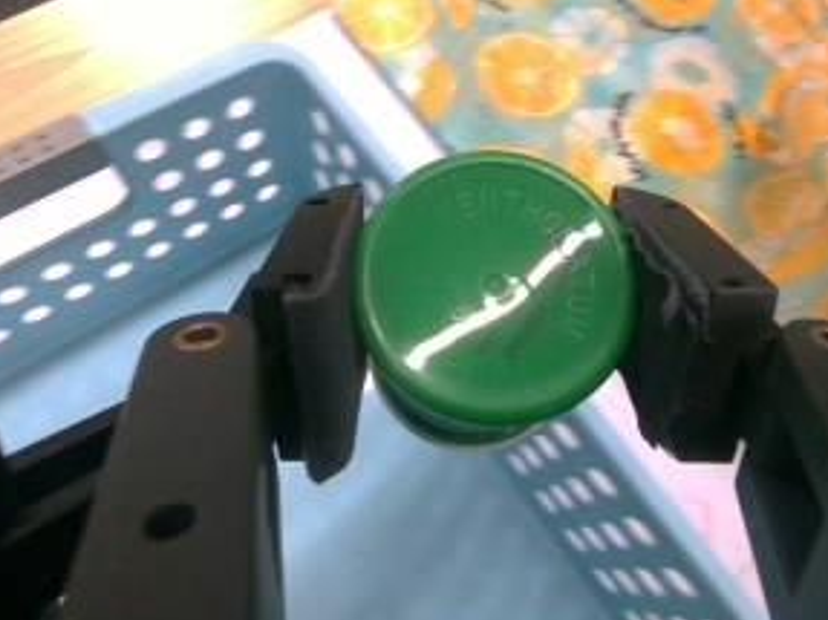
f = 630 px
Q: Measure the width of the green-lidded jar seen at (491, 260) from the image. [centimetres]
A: 3.8 cm
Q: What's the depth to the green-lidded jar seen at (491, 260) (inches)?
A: 3.3 in
